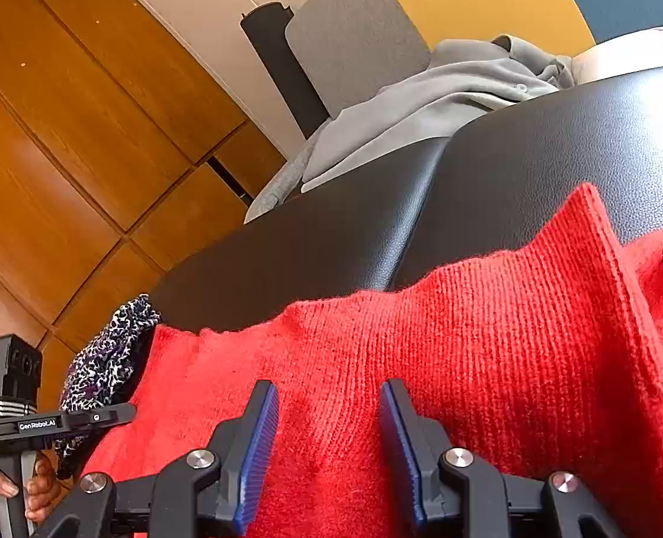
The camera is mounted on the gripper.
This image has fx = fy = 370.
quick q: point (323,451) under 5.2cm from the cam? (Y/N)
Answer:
N
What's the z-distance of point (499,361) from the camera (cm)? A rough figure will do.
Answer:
approximately 10cm
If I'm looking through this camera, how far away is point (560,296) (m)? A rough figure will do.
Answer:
approximately 0.10m
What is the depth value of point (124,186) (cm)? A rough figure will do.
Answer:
approximately 109cm
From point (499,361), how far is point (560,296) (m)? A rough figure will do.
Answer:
approximately 0.03m
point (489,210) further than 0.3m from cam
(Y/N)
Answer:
N
